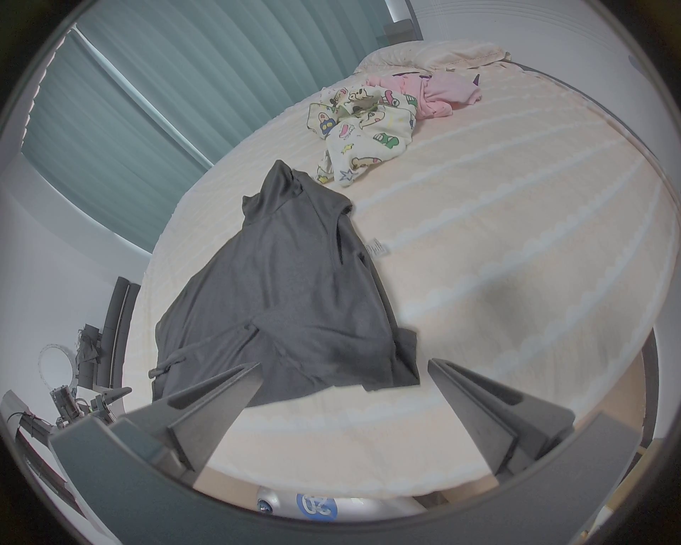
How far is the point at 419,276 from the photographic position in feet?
0.57

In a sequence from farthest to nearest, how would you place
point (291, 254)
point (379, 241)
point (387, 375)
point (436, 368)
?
point (291, 254)
point (379, 241)
point (387, 375)
point (436, 368)

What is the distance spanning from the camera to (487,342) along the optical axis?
0.403 ft

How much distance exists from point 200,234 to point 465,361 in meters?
0.67

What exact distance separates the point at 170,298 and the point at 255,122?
1403 mm

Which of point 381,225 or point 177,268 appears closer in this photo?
point 381,225

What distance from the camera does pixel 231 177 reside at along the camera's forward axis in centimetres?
58.9

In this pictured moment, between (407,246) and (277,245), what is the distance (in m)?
0.19

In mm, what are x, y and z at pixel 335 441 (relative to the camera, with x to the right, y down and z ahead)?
(-5, 158, 135)

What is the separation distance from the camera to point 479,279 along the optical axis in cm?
14.6

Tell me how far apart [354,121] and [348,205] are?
0.660ft

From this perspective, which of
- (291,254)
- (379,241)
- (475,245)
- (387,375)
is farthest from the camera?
(291,254)

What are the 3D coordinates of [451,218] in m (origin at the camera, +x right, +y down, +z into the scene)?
(0.125, -0.061, 0.182)

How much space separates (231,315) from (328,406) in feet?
0.66

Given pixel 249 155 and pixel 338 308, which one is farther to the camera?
pixel 249 155

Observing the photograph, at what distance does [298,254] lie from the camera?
0.809 feet

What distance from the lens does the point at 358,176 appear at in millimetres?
266

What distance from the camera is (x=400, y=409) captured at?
0.13m

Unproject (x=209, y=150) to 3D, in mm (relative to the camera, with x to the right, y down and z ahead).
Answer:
(-1060, -997, 1126)

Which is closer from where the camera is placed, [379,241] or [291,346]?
[291,346]

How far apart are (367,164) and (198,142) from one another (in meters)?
1.65

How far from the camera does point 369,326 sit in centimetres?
15.6

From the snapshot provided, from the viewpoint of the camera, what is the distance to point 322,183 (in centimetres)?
30.0
